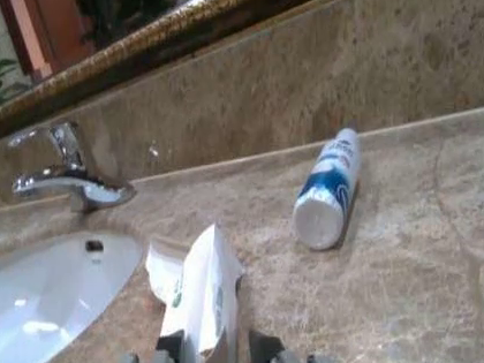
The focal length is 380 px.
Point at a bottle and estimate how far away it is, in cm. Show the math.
Position in the image: (325, 197)
Endpoints: (307, 180), (351, 195)
Apparent size = √((351 - 307)² + (195 - 180)²) = 46 px
Real size ≈ 3.6 cm
Depth = focal length × real size / apparent size = 380 × 3.6 / 46 = 29.7 cm
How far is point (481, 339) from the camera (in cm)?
18.5
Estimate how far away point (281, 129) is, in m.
0.508
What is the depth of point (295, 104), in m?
0.487
